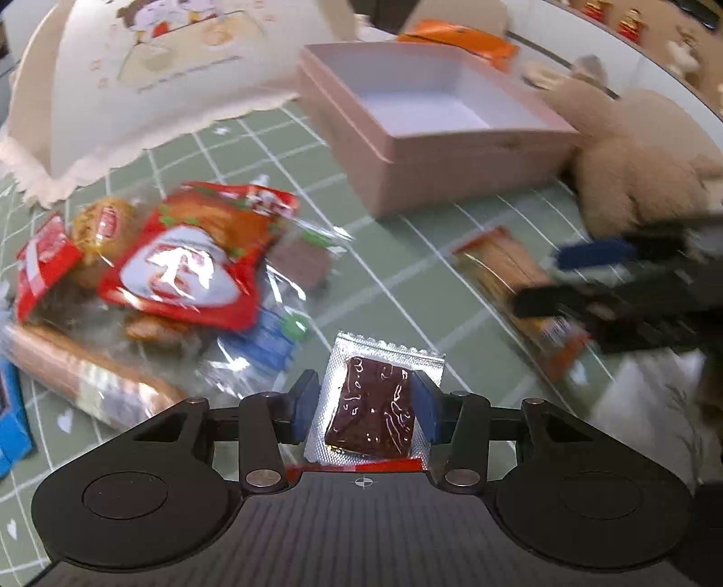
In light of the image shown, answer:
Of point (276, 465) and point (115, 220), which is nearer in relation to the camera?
point (276, 465)

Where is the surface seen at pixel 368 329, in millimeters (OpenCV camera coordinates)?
(3, 17, 187)

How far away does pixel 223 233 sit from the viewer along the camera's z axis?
0.186 metres

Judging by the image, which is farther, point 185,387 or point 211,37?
point 211,37

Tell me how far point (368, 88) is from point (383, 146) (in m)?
0.197

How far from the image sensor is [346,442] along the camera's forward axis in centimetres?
13.4

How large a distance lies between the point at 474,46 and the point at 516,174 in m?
0.224

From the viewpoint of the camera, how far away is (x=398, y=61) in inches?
11.99

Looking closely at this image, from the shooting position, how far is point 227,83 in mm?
283

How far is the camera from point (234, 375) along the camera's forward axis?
6.51 inches

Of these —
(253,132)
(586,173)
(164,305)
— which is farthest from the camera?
(253,132)

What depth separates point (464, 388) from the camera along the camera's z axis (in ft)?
0.570

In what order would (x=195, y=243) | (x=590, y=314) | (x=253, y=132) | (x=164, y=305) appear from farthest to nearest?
(x=253, y=132)
(x=195, y=243)
(x=164, y=305)
(x=590, y=314)

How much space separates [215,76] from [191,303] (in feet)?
0.885

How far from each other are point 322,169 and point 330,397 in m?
0.183

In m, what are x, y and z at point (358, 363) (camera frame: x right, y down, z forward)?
(-0.002, 0.030, 0.155)

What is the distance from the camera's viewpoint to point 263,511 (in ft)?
0.169

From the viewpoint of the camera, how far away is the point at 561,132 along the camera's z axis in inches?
8.74

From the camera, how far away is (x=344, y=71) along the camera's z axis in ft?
0.966

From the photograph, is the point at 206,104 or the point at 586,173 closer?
the point at 586,173

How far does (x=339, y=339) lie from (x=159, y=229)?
130 mm

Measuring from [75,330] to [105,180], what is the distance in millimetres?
162

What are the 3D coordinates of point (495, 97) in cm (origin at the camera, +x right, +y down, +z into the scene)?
(14.6, -22.2, 30.3)
